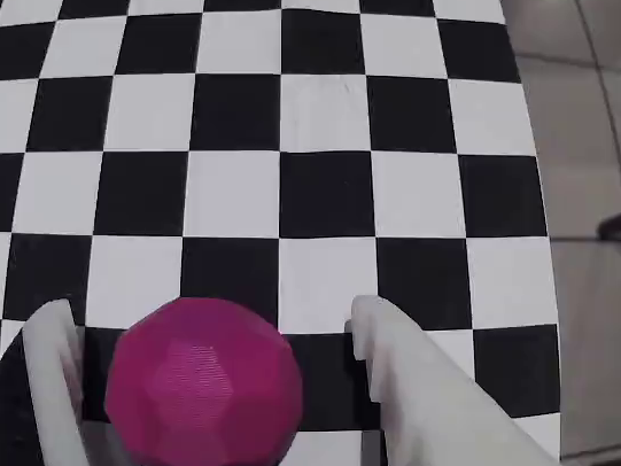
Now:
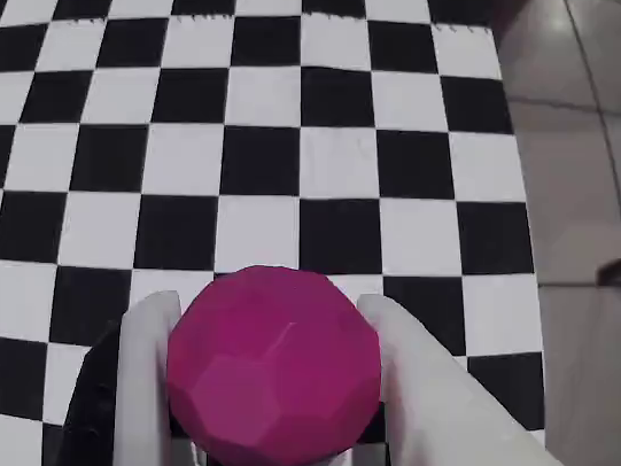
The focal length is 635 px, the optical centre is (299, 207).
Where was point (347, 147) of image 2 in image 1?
[334, 95]
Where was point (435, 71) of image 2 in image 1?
[432, 14]
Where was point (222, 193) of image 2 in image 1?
[192, 148]
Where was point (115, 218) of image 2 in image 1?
[75, 179]
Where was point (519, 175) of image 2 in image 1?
[527, 126]
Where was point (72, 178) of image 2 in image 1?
[30, 138]
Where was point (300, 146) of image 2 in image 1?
[280, 95]
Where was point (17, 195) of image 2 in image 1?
out of view
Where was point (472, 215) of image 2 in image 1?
[475, 169]
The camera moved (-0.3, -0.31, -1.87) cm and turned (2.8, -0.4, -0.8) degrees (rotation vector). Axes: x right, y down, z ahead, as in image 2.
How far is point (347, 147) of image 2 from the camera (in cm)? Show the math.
Match in image 1: (334, 95)
Lens distortion: small
With the camera's turn undone = (334, 95) rotated by (-2.8, 0.4, 0.8) degrees = (340, 127)
Shift in y = 127 - 147 = -20 px
Pixels from centre = 127 - 207 = -80 px
Depth = (focal length × move down - pixels from centre × move ahead) / shift = (635 × (-0.31) - (-80) × (-1.87)) / (-20) = (-196.85 - 149.6) / (-20) = -346.45 / (-20) = 17.3 cm
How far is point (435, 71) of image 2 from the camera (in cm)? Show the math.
Match in image 1: (432, 14)
Lens distortion: too large to triangulate
Estimated depth ≈ 17.7 cm
